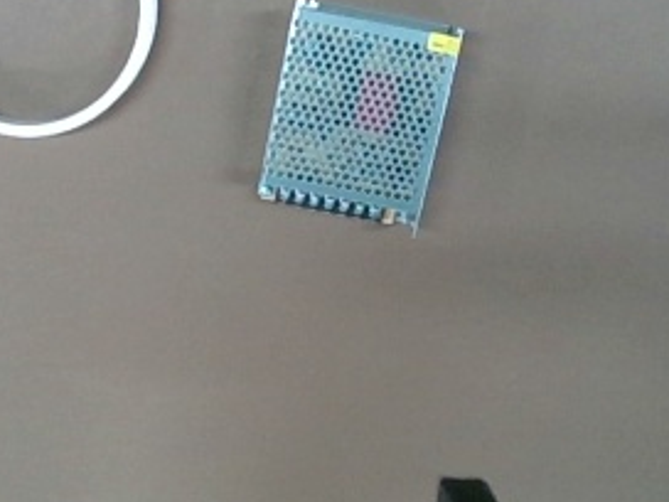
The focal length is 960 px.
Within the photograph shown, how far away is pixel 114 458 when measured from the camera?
0.666 meters

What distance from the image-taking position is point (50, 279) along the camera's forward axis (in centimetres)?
62.7

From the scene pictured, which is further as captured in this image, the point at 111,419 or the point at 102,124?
the point at 111,419

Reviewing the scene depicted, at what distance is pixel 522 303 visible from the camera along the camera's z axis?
2.138 ft

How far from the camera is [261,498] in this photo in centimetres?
67.9

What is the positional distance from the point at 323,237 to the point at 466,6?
0.565ft

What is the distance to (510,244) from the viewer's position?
640 millimetres

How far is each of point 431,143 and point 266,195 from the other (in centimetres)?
10.7

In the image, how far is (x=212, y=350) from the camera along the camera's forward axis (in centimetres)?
64.8

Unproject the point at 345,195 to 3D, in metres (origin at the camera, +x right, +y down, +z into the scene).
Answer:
(0.005, -0.035, 0.594)

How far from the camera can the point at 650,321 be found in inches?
25.99

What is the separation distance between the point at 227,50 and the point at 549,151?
0.705 feet

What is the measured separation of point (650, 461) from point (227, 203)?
0.337 m

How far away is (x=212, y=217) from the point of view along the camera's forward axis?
2.043 ft

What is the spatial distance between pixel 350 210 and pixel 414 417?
160 mm

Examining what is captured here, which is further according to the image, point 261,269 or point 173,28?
point 261,269

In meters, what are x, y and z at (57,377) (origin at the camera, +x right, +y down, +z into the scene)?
(-0.191, 0.087, 0.647)

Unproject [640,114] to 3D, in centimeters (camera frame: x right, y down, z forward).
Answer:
(19.1, -8.7, 62.2)

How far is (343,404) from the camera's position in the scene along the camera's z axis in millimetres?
664

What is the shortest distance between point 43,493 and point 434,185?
34.7cm
